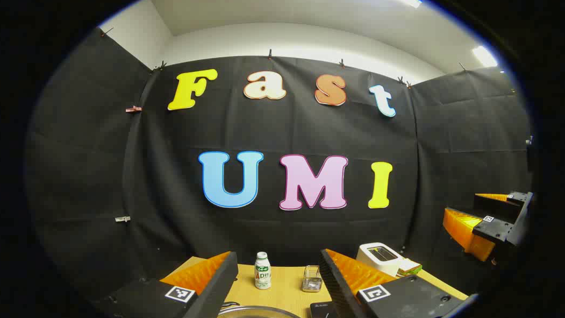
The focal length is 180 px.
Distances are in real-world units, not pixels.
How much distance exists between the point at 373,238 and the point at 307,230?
0.405 meters

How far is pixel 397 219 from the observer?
2.669ft

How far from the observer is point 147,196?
29.59 inches

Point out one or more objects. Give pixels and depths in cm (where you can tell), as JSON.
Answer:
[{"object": "small white bottle", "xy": [263, 270], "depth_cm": 49.4}, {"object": "little wire holder", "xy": [312, 279]}]

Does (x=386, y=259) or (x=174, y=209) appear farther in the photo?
(x=174, y=209)

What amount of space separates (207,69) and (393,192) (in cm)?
144.6

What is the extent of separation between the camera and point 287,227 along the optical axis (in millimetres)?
802

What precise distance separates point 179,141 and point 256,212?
0.607 m

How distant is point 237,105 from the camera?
886 mm

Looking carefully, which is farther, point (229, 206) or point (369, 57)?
point (369, 57)

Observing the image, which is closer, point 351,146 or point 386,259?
point 386,259

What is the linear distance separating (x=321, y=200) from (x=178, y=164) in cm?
78.5

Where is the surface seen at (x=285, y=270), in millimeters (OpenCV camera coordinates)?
(21, 587, 643)

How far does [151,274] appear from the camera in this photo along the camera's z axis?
1.933 feet

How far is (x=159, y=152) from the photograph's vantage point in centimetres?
80.8

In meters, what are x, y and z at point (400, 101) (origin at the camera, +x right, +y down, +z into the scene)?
(0.853, -0.489, 0.967)

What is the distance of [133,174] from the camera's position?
2.495ft

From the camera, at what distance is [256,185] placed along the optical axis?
823 mm
